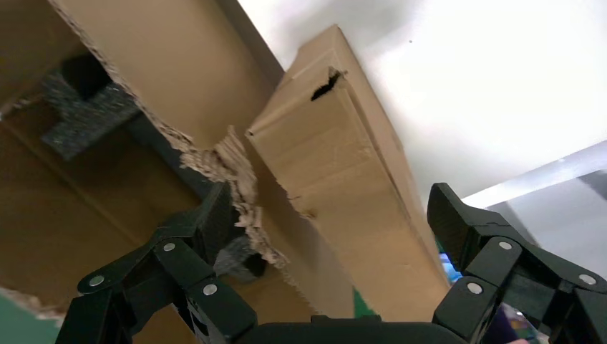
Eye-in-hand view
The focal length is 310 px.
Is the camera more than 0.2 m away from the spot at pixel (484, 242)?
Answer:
No.
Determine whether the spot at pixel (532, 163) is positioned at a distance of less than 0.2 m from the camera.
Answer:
No.
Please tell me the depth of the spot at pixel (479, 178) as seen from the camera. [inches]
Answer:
17 in, roughly.
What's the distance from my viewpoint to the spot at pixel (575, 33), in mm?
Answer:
The depth is 302 mm.
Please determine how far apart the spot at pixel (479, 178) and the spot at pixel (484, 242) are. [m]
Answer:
~0.35 m
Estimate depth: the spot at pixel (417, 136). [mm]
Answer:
400 mm.
